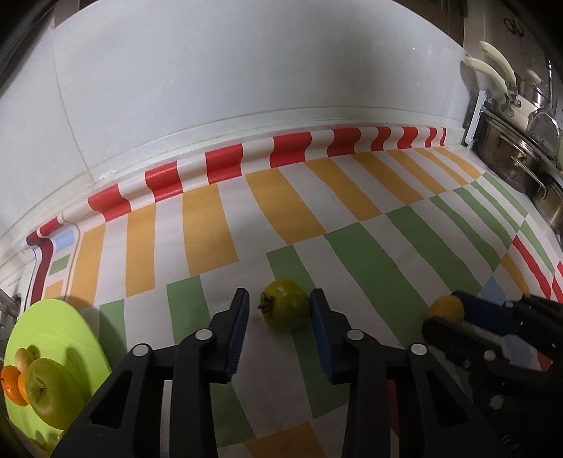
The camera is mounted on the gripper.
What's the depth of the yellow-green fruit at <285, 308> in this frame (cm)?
About 11.0 cm
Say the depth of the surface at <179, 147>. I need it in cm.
About 19.5 cm
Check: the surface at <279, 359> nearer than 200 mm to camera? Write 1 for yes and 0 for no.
1
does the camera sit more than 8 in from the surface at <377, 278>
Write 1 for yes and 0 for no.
0
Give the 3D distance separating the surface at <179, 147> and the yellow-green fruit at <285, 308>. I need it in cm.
About 19.0 cm
